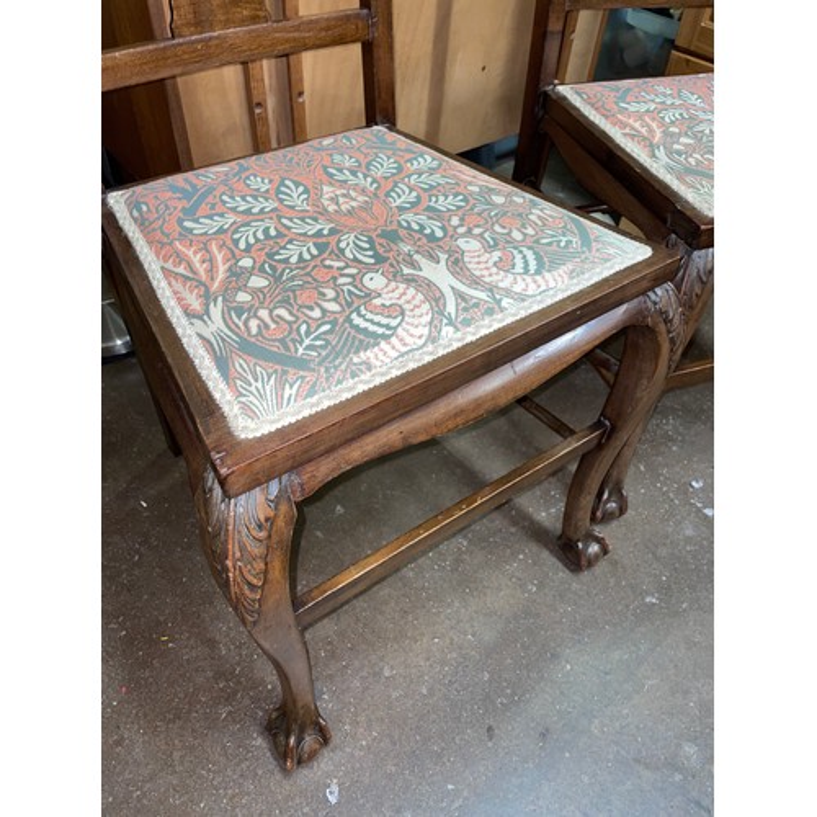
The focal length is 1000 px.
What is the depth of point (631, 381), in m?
1.02
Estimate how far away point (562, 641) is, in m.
1.17
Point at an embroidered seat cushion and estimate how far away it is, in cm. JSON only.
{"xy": [348, 265], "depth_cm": 87.3}
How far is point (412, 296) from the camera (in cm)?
84.8
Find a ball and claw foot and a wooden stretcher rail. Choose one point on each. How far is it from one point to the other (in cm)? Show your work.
Ball and claw foot: at (296, 737), depth ≈ 103.2 cm
Wooden stretcher rail: at (440, 528), depth ≈ 98.6 cm
Difference across the image ≈ 26.4 cm
Depth difference = 103.2 − 98.6 = 4.6 cm
Total distance = √(difference across the image² + depth difference²) = √(26.4² + 4.6²) = 26.8 cm
